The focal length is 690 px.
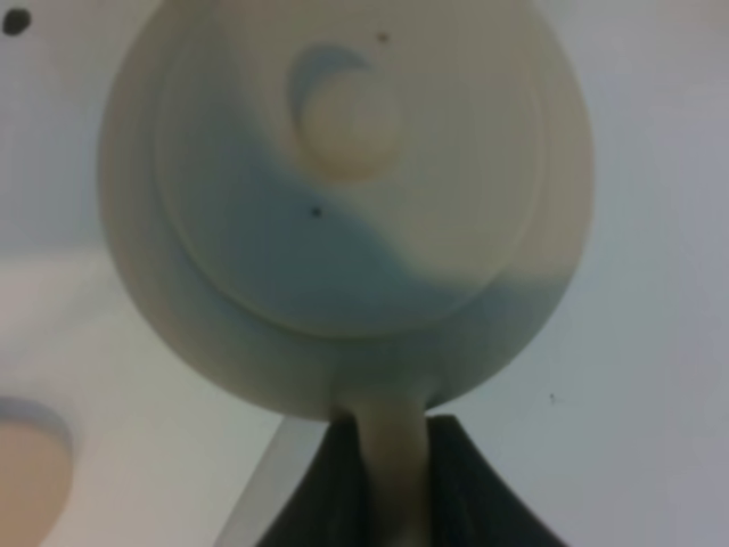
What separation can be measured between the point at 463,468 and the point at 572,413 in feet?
0.975

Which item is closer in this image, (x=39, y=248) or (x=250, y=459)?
(x=39, y=248)

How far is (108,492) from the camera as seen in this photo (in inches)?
12.56

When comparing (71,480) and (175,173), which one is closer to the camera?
(175,173)

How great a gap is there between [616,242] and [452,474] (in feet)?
0.978

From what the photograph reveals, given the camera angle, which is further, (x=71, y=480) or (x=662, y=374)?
(x=662, y=374)

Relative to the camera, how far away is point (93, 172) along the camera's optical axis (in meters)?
0.212

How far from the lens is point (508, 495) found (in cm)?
9.0

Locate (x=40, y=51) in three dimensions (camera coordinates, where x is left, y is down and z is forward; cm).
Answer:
(8.3, -5.7, 17.8)

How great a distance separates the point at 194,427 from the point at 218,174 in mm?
194

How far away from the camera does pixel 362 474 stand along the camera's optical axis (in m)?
0.100

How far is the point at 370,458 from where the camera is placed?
10.4 cm

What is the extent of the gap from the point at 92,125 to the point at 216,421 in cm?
18.3

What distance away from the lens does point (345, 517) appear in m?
0.086

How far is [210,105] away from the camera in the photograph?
17.3cm

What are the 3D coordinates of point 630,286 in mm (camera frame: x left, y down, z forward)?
(-139, 6, 369)

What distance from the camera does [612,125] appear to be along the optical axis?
14.06 inches
